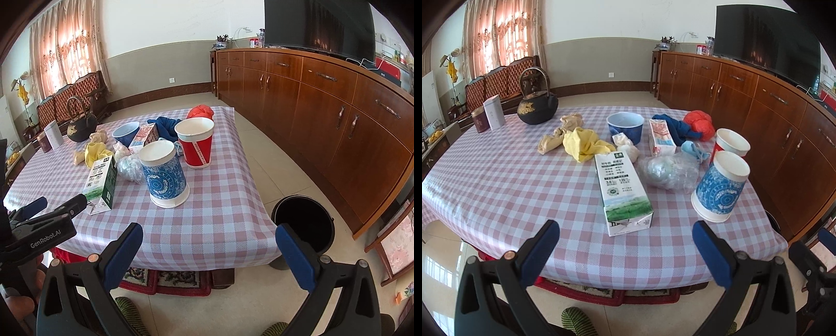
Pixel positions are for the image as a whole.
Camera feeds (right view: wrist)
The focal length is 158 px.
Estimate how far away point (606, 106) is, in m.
0.53
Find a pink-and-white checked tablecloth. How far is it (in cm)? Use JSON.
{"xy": [500, 180], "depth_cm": 25.2}
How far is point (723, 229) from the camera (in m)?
0.18
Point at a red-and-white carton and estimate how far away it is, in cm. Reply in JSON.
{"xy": [661, 138], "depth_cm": 26.7}
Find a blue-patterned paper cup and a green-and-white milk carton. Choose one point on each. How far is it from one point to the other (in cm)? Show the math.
Blue-patterned paper cup: at (722, 186), depth ≈ 16.4 cm
Green-and-white milk carton: at (622, 191), depth ≈ 19.1 cm
Gap across the image ≈ 12.0 cm
Depth gap = 19.1 - 16.4 = 2.7 cm
Total distance = √(gap across the image² + depth gap²) = √(12.0² + 2.7²) = 12.3 cm
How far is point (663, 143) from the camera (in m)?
0.26
